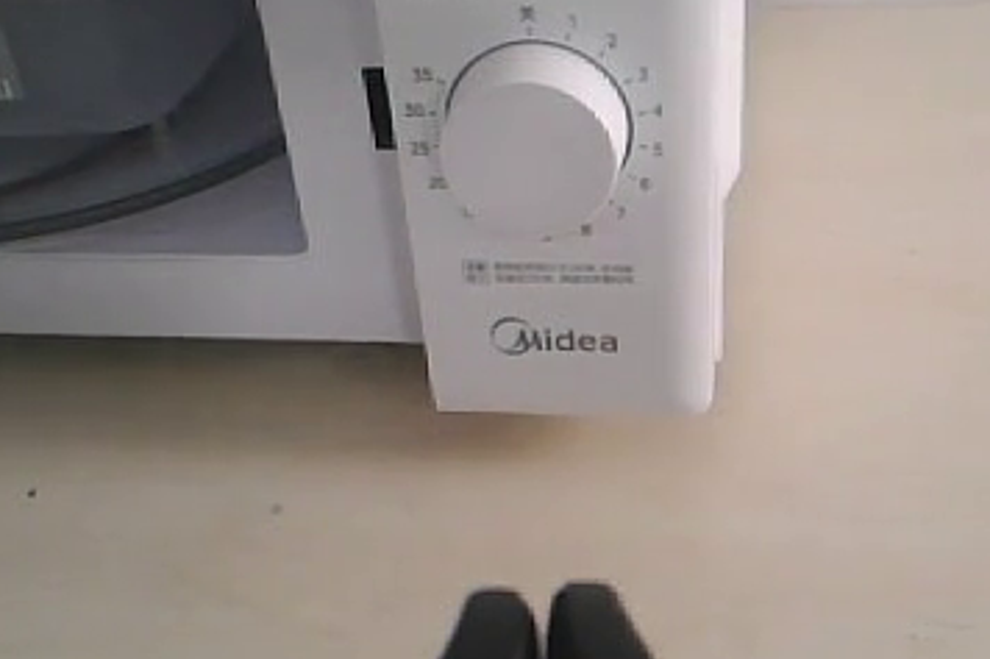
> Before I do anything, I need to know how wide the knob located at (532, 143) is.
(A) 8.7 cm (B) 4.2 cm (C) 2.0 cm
B
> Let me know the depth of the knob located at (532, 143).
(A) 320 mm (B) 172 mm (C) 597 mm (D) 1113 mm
A
